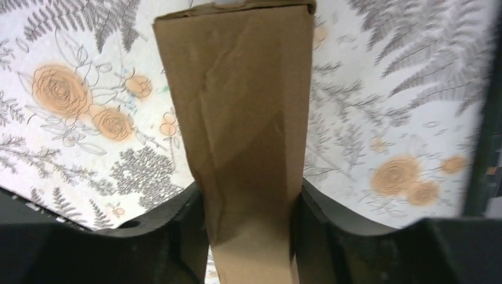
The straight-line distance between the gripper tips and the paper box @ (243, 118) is 64 mm.
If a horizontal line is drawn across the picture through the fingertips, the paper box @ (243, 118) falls above it.
